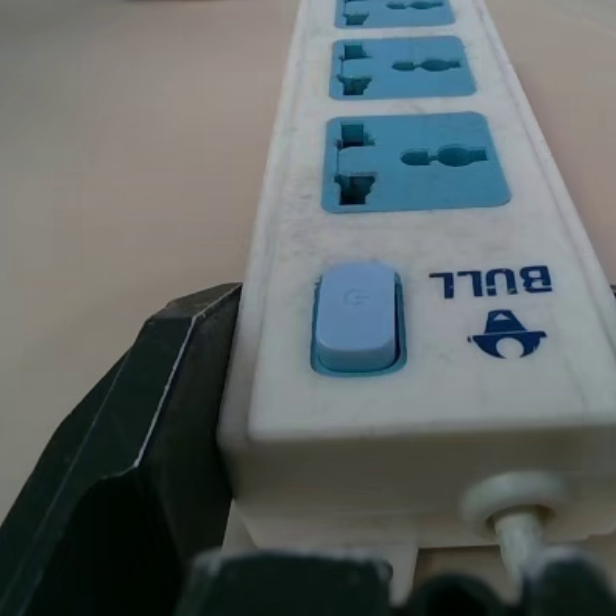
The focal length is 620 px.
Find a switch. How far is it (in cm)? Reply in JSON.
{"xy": [356, 336], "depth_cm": 7.7}
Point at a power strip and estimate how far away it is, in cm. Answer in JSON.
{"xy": [438, 378], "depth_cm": 7.6}
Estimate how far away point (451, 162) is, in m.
0.12
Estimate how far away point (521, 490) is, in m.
0.08
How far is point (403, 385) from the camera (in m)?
0.07
